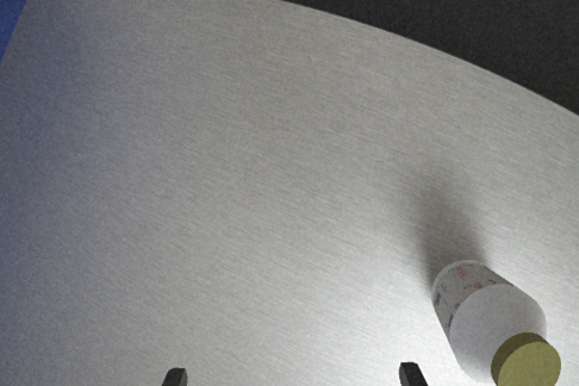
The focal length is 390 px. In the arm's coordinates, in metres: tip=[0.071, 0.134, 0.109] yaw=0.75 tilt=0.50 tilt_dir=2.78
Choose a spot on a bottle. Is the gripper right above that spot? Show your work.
Bottle: pixel (496, 331)
Where the gripper would land: (346, 271)
Offset right in the picture ≈ 0.082 m
Offset up in the picture ≈ -0.007 m
Picture right, in the arm's axes = (cos(yaw), sin(yaw)) = (cos(0.75), sin(0.75)) = (0.732, 0.682)
Picture up, in the arm's axes = (-sin(yaw), cos(yaw)) = (-0.682, 0.732)
Move = offset right × picture right + offset up × picture up = 0.082 × (0.732, 0.682) + (-0.007) × (-0.682, 0.732) = (0.065, 0.051) m
Target = tip + move = (0.071, 0.134) + (0.065, 0.051) = (0.136, 0.185) m
Length of the move = √(0.065² + 0.051²) = 0.083 m
Lined up (within 0.02 m)? 0.083 ≥ 0.02, so no
